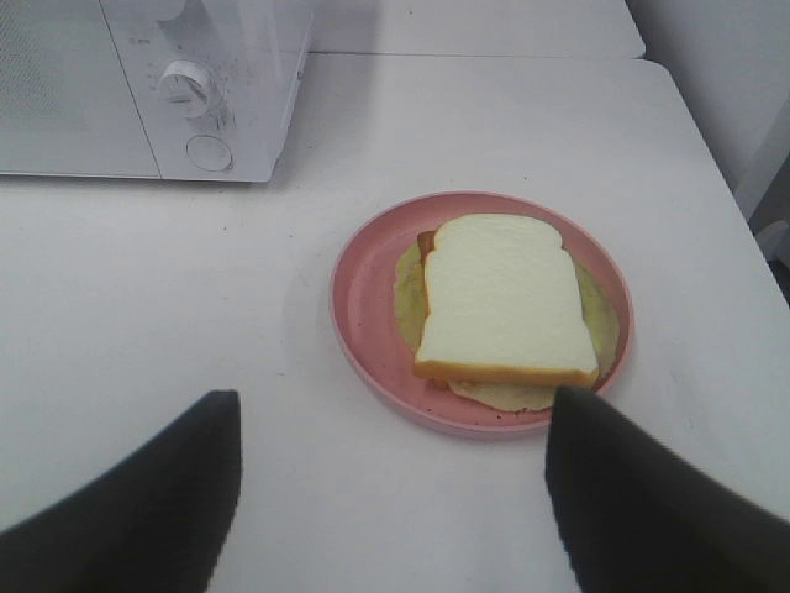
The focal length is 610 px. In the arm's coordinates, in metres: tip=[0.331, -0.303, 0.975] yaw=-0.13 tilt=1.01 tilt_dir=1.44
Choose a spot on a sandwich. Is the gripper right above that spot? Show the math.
Sandwich: at (500, 298)
Spot straight below the gripper: below the image
Offset right in the image ≈ 0.075 m
Offset up in the image ≈ 0.179 m
Image right, in the arm's axes = (cos(yaw), sin(yaw)) = (cos(-0.13), sin(-0.13)) = (0.992, -0.130)
Image up, in the arm's axes = (-sin(yaw), cos(yaw)) = (0.130, 0.992)
Move = offset right · image right + offset up · image up = 0.075 · (0.992, -0.130) + 0.179 · (0.130, 0.992) = (0.098, 0.168) m
Target = tip + move = (0.331, -0.303) + (0.098, 0.168) = (0.429, -0.135) m
Distance to move = √(0.098² + 0.168²) = 0.194 m
Lined up (within 0.02 m)? 0.194 ≥ 0.02, so no
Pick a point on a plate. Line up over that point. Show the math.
Plate: at (364, 298)
Spot straight below the gripper: below the image
Offset right in the image ≈ -0.014 m
Offset up in the image ≈ 0.213 m
Image right, in the arm's axes = (cos(yaw), sin(yaw)) = (cos(-0.13), sin(-0.13)) = (0.992, -0.130)
Image up, in the arm's axes = (-sin(yaw), cos(yaw)) = (0.130, 0.992)
Move = offset right · image right + offset up · image up = -0.014 · (0.992, -0.130) + 0.213 · (0.130, 0.992) = (0.014, 0.213) m
Target = tip + move = (0.331, -0.303) + (0.014, 0.213) = (0.345, -0.090) m
Distance to move = √(0.014² + 0.213²) = 0.213 m
Lined up already (within 0.02 m)? 0.213 ≥ 0.02, so no
